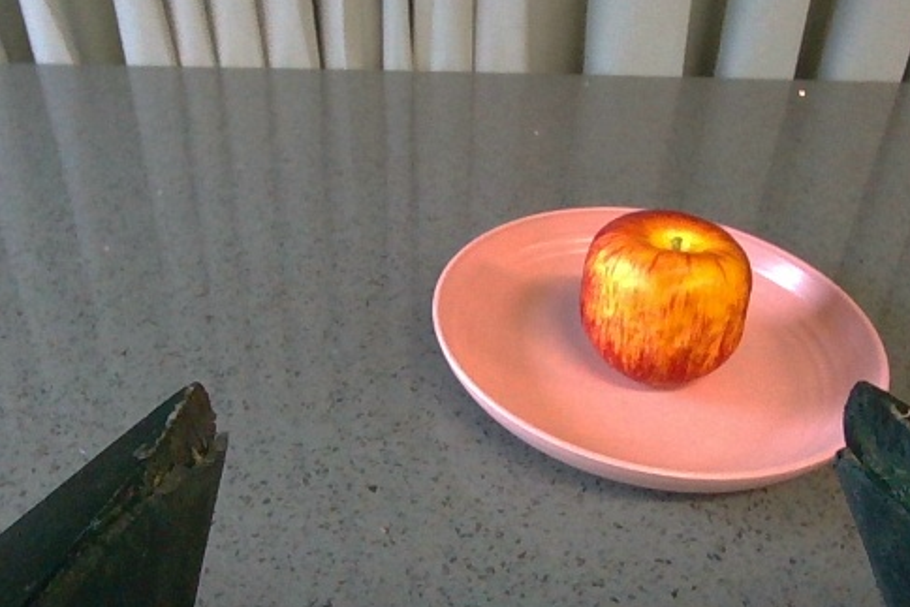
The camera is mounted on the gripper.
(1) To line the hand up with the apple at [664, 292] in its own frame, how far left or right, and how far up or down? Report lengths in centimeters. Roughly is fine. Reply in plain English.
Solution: Go 7 centimeters right and 9 centimeters down.
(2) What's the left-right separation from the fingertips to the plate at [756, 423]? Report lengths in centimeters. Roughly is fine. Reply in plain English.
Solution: Close to 12 centimeters right.
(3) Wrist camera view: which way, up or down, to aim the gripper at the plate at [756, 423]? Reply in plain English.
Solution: Move down in the image.
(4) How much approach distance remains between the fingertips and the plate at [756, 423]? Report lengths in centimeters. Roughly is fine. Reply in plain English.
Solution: Roughly 15 centimeters ahead of the tips.
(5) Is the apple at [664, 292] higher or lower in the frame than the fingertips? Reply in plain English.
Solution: The apple at [664, 292] is higher in the frame.
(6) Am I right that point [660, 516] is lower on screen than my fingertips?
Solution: Yes.
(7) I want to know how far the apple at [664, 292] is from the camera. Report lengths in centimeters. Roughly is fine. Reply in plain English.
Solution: The depth is 29 centimeters.
